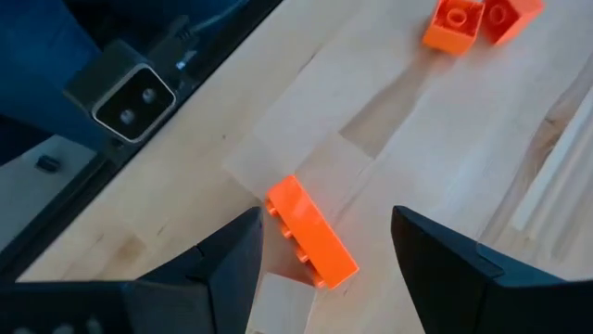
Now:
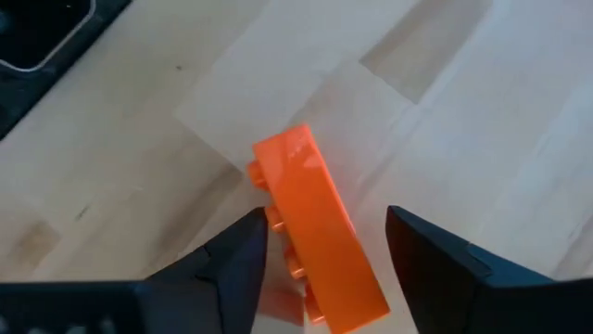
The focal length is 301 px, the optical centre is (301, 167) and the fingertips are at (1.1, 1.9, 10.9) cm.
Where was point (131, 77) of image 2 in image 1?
[193, 142]
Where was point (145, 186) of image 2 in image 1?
[201, 213]
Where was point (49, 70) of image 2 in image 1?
[144, 139]
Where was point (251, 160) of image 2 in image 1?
[266, 198]
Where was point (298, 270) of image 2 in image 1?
[304, 257]
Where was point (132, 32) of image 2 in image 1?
[195, 113]
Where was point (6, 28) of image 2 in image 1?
[132, 120]
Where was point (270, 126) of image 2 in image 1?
[281, 175]
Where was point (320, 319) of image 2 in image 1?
[322, 282]
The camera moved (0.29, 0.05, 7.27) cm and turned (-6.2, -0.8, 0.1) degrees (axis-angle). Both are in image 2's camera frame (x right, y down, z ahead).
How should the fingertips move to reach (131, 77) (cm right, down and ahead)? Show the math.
In image 1: (193, 142)
Lens distortion: small
Without the rotation = (193, 142) rotated by (6.2, 0.8, -0.1) degrees = (196, 109)
Shift in x = 196 − 131 = 65 px
Pixels from centre = 196 − 301 = -105 px
Depth = (focal length × move right − pixels from centre × move ahead) / shift = (301 × 0.29 − (-105) × 7.27) / 65 = (87.29 − (-763.35)) / 65 = 850.64 / 65 = 13.1 cm
Right of the camera = (x − centre x) × depth / focal length = (131 − 301) × 13.1 / 301 = -7.4 cm
Down from the camera = (y − centre y) × depth / focal length = (77 − 167) × 13.1 / 301 = -3.9 cm
From the fingertips = (right, down, depth) − fingertips = (-7.4, -3.9, 13.1) − (1.1, 1.9, 10.9) = (-8.5, -5.8, 2.2) cm
Between the fingers? no
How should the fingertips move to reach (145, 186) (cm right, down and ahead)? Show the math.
In image 1: (201, 213)
Lens distortion: small
Without the rotation = (201, 213) rotated by (6.2, 0.8, -0.1) degrees = (207, 180)
Shift in x = 207 − 145 = 62 px
Pixels from centre = 207 − 301 = -94 px
Depth = (focal length × move right − pixels from centre × move ahead) / shift = (301 × 0.29 − (-94) × 7.27) / 62 = (87.29 − (-683.38)) / 62 = 770.67 / 62 = 12.4 cm
Right of the camera = (x − centre x) × depth / focal length = (145 − 301) × 12.4 / 301 = -6.4 cm
Down from the camera = (y − centre y) × depth / focal length = (186 − 167) × 12.4 / 301 = 0.8 cm
From the fingertips = (right, down, depth) − fingertips = (-6.4, 0.8, 12.4) − (1.1, 1.9, 10.9) = (-7.5, -1.1, 1.5) cm
Between the fingers? no
